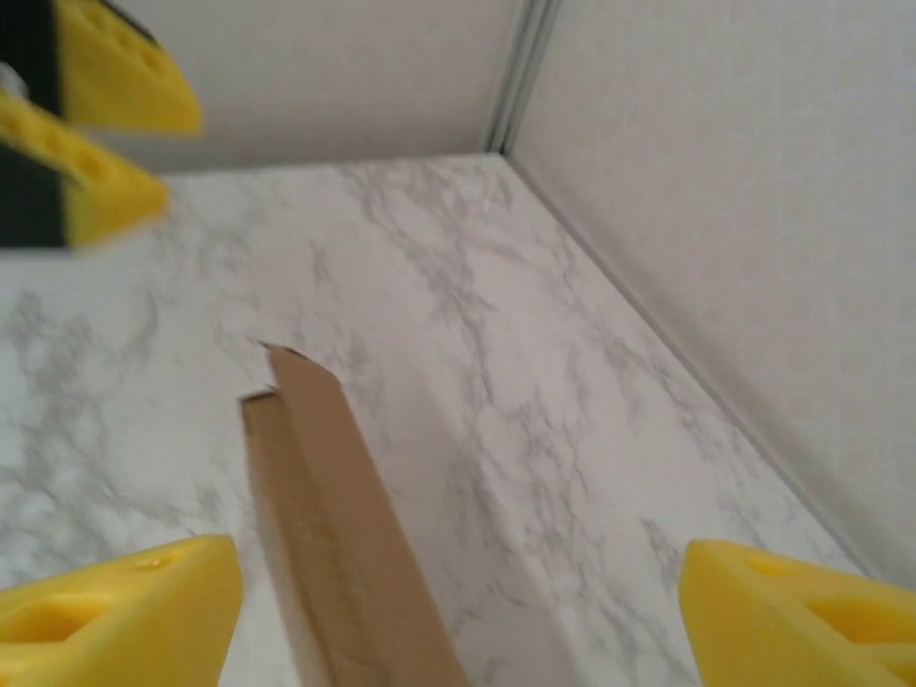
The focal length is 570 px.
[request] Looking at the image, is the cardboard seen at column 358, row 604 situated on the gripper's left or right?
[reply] left
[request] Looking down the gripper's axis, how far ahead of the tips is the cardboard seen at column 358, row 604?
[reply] approx. 8.6 centimetres
